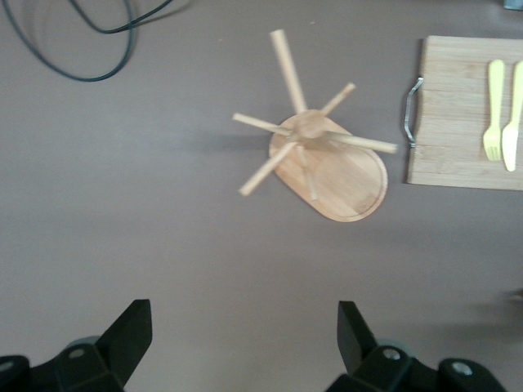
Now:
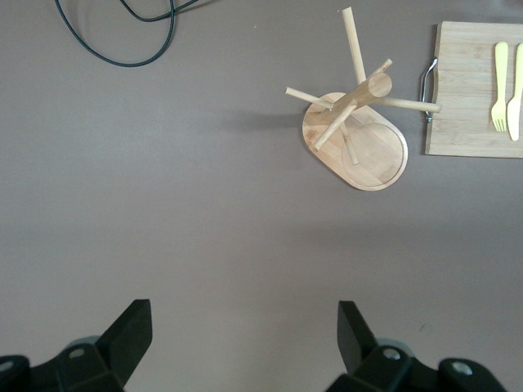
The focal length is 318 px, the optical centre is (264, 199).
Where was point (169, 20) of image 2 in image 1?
[128, 32]
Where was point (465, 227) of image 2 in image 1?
[452, 264]
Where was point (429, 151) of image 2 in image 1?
[411, 180]
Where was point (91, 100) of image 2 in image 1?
[47, 115]
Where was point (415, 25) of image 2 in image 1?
[399, 39]
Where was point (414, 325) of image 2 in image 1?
hidden
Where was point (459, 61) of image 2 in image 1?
[447, 81]
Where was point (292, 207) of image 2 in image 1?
[258, 236]
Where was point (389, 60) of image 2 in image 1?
[350, 85]
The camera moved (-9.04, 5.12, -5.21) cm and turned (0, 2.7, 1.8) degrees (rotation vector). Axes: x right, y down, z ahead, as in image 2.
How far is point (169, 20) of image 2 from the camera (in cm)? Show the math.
Match in image 1: (128, 32)
Lens distortion: small
Corrected for the turn = (128, 32) rotated by (0, -2.7, -1.8) degrees = (105, 33)
Parallax in x = 105 - 169 = -64 px
Pixels from centre = 105 - 264 = -159 px
Depth = (focal length * move right - pixels from centre * move ahead) / parallax = (318 * (-9.04) - (-159) * (-5.21)) / (-64) = (-2874.72 - 828.39) / (-64) = -3703.11 / (-64) = 57.9 cm
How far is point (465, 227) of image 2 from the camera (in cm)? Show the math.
Match in image 1: (452, 264)
Lens distortion: small
Corrected for the turn = (452, 264) rotated by (0, -2.7, -1.8) degrees = (434, 257)
Parallax in x = 434 - 465 = -31 px
Pixels from centre = 434 - 264 = 170 px
Depth = (focal length * move right - pixels from centre * move ahead) / parallax = (318 * (-9.04) - 170 * (-5.21)) / (-31) = (-2874.72 - (-885.7)) / (-31) = -1989.02 / (-31) = 64.2 cm
